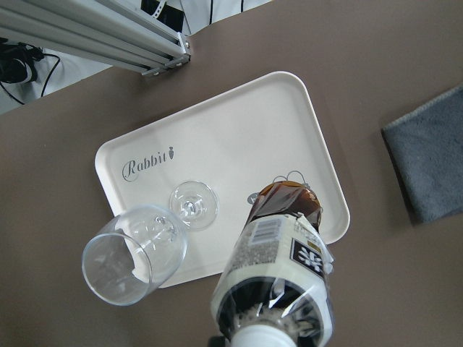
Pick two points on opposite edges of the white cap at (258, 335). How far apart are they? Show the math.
True size: about 2.3 cm
Endpoints: (234, 335), (288, 335)
Size in pixels = 288 - 234 = 54 px
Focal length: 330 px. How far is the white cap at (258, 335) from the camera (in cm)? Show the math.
Distance = focal length * true size / size in pixels = 330 * 2.3 / 54 = 14.1 cm
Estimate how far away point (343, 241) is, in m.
0.428
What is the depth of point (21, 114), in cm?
49.7
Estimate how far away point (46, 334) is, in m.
0.557
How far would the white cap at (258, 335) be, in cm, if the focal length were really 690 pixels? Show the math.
Distance = focal length * true size / size in pixels = 690 * 2.3 / 54 = 29.4 cm
